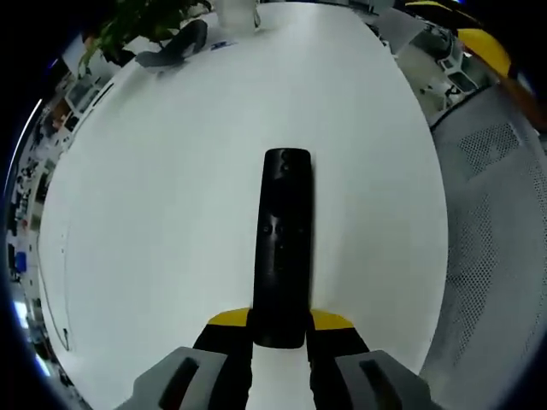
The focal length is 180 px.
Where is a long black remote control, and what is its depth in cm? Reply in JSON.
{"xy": [282, 248], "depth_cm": 11.3}
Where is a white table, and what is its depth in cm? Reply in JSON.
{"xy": [155, 214], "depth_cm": 15.1}
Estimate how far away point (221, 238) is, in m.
0.143
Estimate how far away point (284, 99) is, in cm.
17.7
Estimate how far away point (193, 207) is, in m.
0.150
